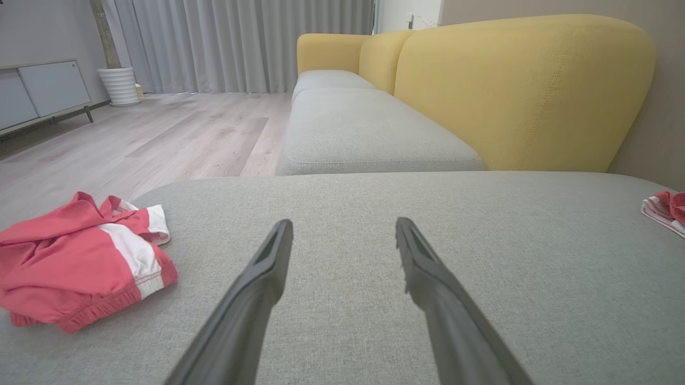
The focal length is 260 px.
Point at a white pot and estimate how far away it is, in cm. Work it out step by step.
Pixel: (121, 82)
Opposite edges: (106, 89), (134, 83)
Size in the image = √((134 − 106)² + (89 − 83)²) = 29 px
Actual size ≈ 28.3 cm
Depth = focal length × actual size ÷ size in the image = 260 × 28.3 ÷ 29 = 253.7 cm
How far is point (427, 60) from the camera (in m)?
1.13
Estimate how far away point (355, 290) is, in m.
0.25
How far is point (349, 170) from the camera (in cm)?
64.6
